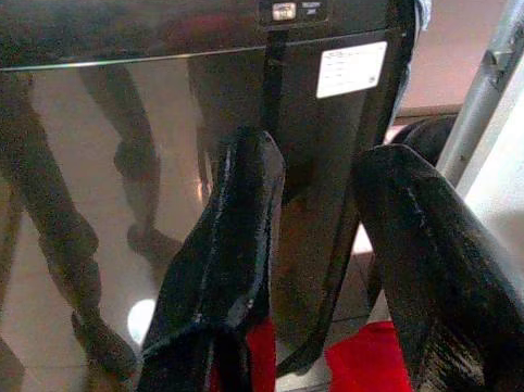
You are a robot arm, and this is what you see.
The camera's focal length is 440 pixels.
The depth of the white label is 371 millimeters.
The span of the white label from edge to edge is 57 millimeters.
